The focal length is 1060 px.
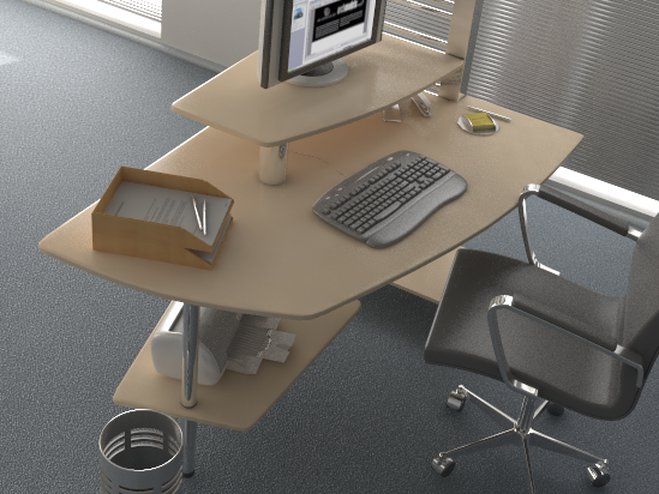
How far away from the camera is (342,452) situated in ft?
10.5

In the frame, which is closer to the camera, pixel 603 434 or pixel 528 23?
pixel 603 434

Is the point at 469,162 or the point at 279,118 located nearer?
the point at 279,118

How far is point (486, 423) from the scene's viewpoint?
3.35 m

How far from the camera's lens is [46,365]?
133 inches

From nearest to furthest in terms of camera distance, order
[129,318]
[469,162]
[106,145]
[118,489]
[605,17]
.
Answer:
[118,489]
[469,162]
[129,318]
[605,17]
[106,145]

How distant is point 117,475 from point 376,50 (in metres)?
1.56

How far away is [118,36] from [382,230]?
9.50ft

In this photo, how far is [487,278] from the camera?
3.04 metres

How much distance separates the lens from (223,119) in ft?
9.69

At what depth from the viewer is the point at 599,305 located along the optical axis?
10.1 ft

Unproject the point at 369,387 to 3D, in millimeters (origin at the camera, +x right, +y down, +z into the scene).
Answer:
(127, 451, 3431)

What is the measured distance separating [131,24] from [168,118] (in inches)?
33.7

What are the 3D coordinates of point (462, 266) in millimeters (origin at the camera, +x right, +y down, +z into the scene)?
(386, 57, 3090)

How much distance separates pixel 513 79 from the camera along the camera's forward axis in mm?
4400

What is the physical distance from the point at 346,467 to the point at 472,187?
2.95 ft

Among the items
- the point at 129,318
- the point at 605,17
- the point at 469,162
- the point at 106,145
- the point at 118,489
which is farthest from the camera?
the point at 106,145

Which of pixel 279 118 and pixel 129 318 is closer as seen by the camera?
pixel 279 118

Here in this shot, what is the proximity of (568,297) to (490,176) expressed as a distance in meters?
0.42

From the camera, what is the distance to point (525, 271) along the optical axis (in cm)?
310

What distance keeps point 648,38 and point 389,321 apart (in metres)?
1.49

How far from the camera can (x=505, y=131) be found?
11.1 feet

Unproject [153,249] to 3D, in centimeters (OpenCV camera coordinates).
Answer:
(-44, 1, 265)
